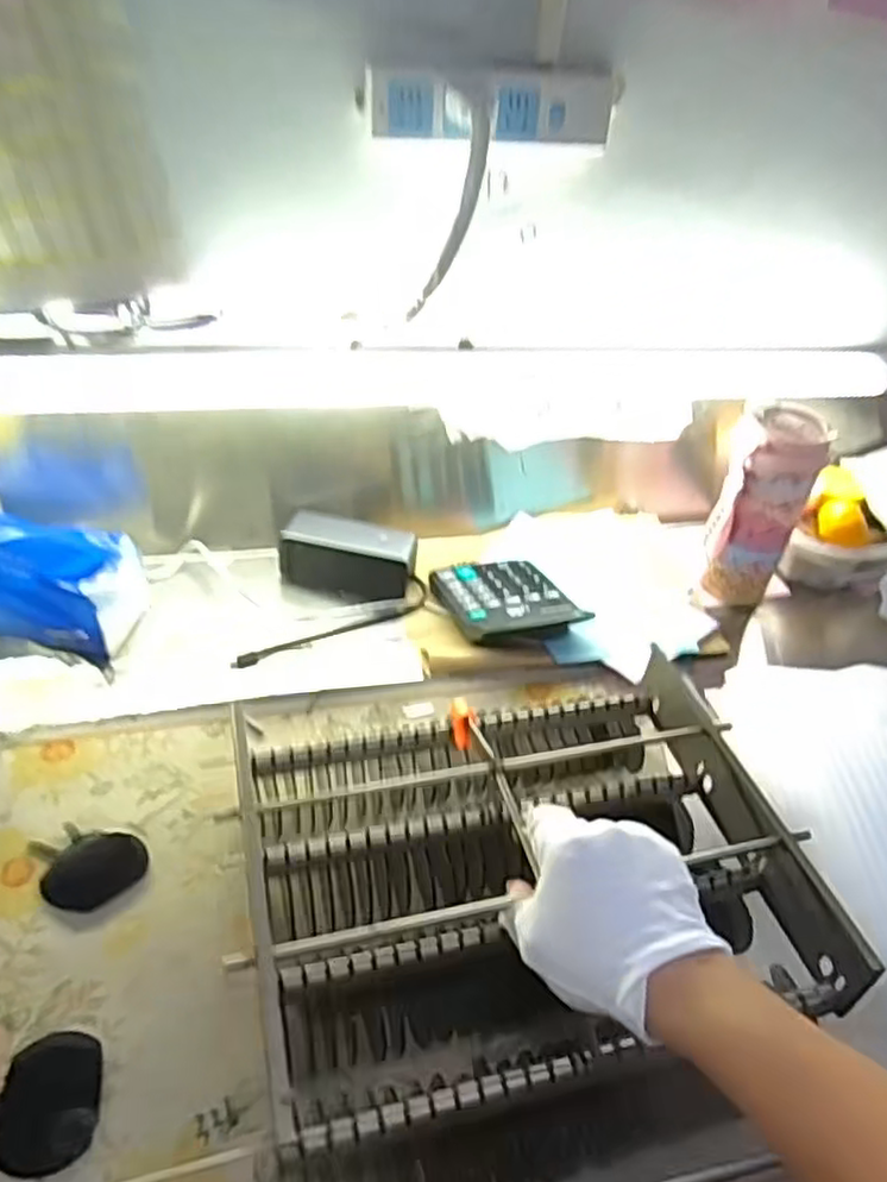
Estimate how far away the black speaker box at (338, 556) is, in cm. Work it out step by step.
Edge pixels: (278, 545), (413, 574)
Real span ~ 13.6 cm
Span in the image = sqrt((413 - 278)**2 + (574 - 545)**2) = 138 px
Focal length ~ 800 px
Distance = focal length * real span / span in the image = 800 * 13.6 / 138 = 78.8 cm
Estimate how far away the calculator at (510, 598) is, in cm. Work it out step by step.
Edge pixels: (428, 578), (593, 616)
Real span ~ 16.4 cm
Span in the image = sqrt((593 - 428)**2 + (616 - 578)**2) = 169 px
Distance = focal length * real span / span in the image = 800 * 16.4 / 169 = 77.6 cm
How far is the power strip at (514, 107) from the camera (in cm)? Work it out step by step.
Edge pixels: (366, 100), (613, 111)
Real span ~ 19.2 cm
Span in the image = sqrt((613 - 366)**2 + (111 - 100)**2) = 247 px
Distance = focal length * real span / span in the image = 800 * 19.2 / 247 = 62.2 cm
